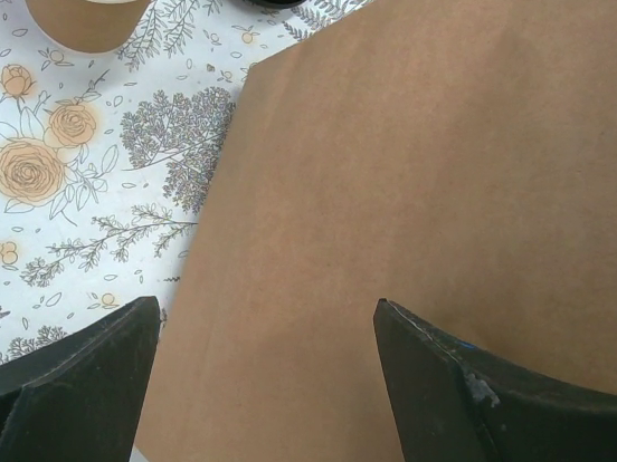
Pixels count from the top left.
gripper advance to level with the takeout coffee cup at (89, 22) = 16.3 centimetres.
the takeout coffee cup at (89, 22) left-right offset = Left 9.7 centimetres.
